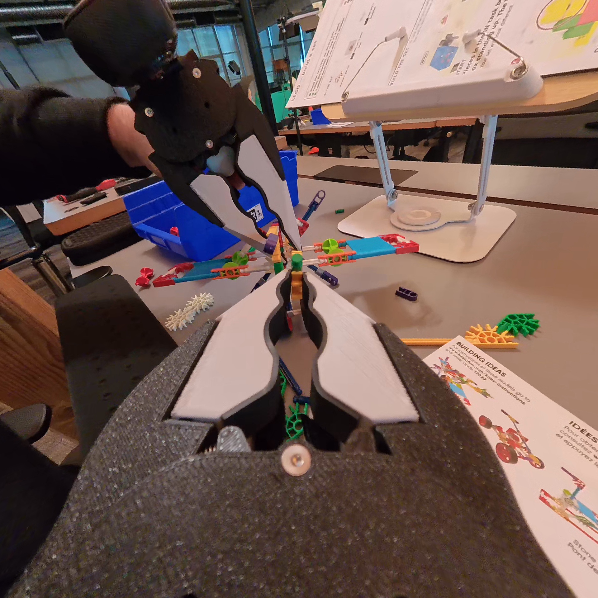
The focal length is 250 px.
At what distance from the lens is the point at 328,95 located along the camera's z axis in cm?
37.8

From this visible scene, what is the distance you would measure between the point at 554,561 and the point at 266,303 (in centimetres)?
18.4

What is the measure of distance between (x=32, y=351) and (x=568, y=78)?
3.157 feet

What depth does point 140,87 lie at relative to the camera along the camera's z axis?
0.578 feet

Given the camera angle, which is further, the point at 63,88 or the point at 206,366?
the point at 63,88

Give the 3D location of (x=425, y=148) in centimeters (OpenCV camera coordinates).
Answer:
(136.1, -162.6, 270.3)

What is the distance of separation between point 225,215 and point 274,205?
0.139 feet

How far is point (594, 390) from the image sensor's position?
0.596ft

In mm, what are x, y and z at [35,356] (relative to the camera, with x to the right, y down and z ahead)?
(-618, 134, 588)

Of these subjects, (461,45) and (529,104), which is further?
(461,45)

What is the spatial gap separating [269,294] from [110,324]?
30.5 centimetres

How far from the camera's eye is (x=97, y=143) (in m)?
0.234

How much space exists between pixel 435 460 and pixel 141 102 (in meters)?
0.258

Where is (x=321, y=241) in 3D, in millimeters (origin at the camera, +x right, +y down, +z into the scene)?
(37, -97, 421)

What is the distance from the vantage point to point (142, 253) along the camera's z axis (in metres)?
0.517

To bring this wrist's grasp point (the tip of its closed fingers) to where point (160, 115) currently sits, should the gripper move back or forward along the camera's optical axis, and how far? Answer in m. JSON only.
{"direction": "forward", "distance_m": 0.030}

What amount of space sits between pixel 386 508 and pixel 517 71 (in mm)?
327

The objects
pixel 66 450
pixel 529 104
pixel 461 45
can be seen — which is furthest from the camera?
pixel 66 450

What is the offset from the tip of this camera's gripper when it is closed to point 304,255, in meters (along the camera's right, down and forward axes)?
(0.008, -0.054, 0.242)

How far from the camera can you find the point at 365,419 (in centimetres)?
6.3

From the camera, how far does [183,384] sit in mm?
71

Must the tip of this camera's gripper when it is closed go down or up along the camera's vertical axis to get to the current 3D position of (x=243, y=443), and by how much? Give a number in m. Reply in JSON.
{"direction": "down", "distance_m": 0.048}

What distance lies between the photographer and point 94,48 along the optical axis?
108mm

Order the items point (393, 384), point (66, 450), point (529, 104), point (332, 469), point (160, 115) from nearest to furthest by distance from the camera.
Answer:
point (332, 469) < point (393, 384) < point (160, 115) < point (529, 104) < point (66, 450)

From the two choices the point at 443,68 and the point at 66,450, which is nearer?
the point at 443,68

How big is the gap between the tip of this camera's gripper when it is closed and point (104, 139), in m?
0.238

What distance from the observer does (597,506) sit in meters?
0.132
